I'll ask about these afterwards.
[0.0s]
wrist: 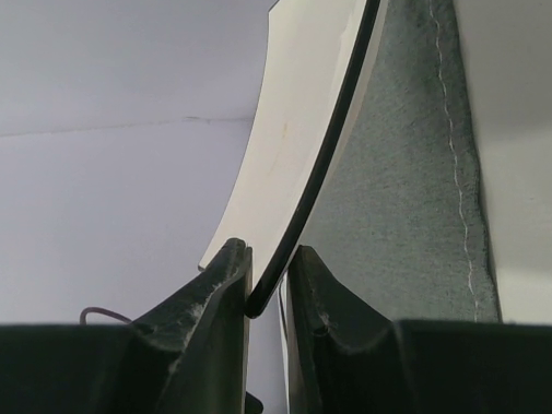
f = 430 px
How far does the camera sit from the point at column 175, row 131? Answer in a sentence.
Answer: The camera is 1.044 m from the point at column 175, row 131.
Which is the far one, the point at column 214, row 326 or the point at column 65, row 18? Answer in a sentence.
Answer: The point at column 65, row 18 is deeper.
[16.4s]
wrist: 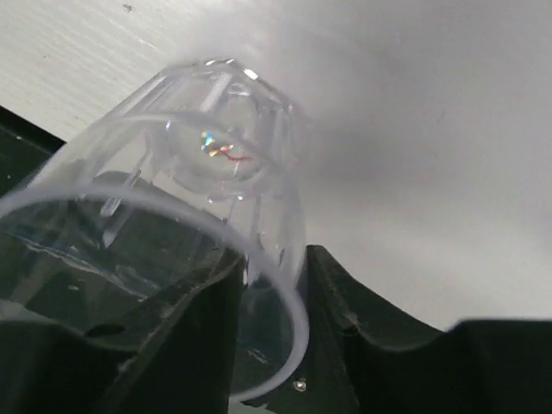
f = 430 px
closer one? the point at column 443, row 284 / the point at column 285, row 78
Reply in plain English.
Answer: The point at column 285, row 78, by the look of it.
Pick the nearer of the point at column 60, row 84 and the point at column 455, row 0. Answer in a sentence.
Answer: The point at column 455, row 0 is closest.
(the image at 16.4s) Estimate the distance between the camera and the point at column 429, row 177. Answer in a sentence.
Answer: It's 0.173 m away.
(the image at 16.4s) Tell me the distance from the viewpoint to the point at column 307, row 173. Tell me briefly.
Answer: 0.179 m from the camera.
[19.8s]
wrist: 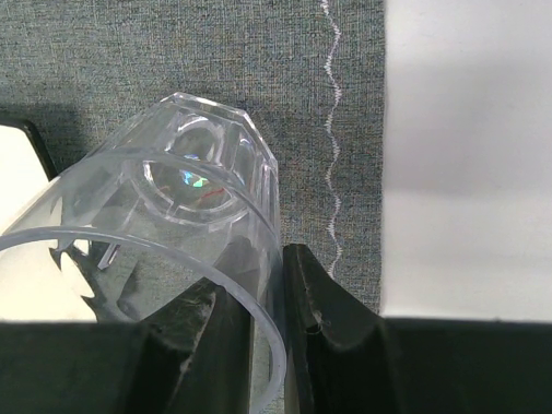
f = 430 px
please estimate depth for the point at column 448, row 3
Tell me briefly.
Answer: 0.158 m or so.
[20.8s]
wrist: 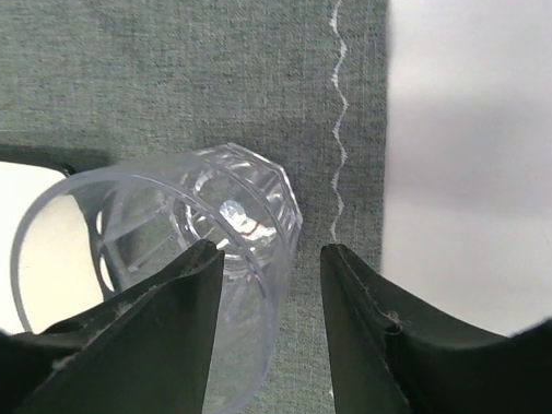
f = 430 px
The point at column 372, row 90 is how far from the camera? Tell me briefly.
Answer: Depth: 0.172 m.
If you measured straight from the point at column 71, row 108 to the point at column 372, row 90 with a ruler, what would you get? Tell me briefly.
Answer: Best guess: 0.142 m.
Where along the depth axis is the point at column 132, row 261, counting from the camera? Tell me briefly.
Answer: Roughly 0.221 m from the viewpoint.
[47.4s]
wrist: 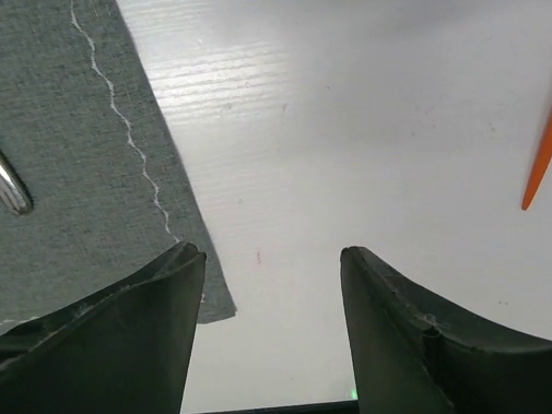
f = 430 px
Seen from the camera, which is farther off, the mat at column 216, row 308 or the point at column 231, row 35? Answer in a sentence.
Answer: The mat at column 216, row 308 is farther.
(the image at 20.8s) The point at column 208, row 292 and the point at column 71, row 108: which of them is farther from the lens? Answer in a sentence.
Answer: The point at column 71, row 108 is the farther one.
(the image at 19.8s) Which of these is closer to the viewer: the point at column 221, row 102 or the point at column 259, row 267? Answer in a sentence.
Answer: The closer one is the point at column 259, row 267.
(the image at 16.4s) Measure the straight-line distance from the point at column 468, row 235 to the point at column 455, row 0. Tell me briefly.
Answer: ~0.101 m
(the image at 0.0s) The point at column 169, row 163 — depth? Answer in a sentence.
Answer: I'd estimate 1.035 m.
